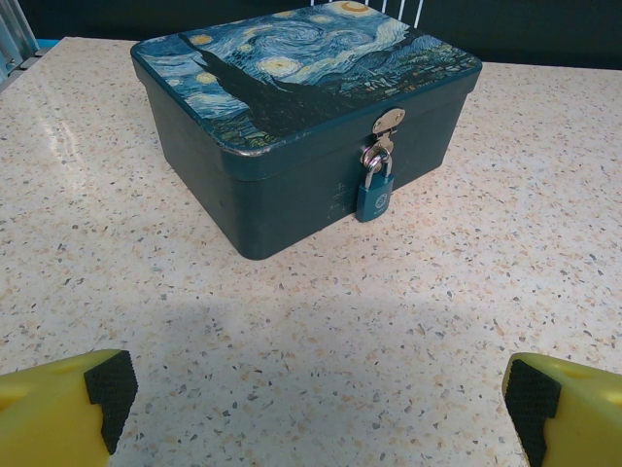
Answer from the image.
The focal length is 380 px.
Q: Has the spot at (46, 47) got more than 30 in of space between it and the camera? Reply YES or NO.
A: NO
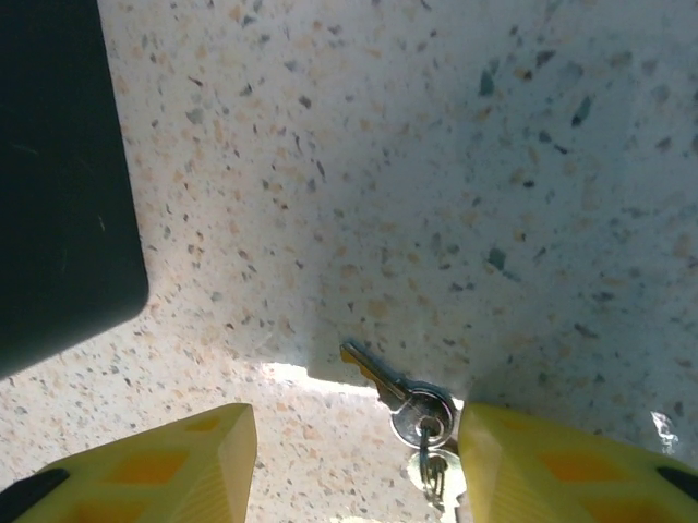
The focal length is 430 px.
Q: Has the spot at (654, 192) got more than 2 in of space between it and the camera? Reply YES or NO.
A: YES
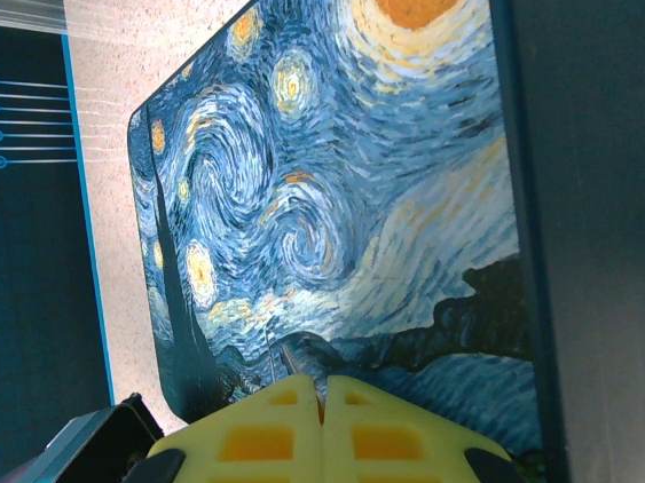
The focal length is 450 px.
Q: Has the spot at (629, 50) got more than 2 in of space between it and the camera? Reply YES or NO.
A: YES
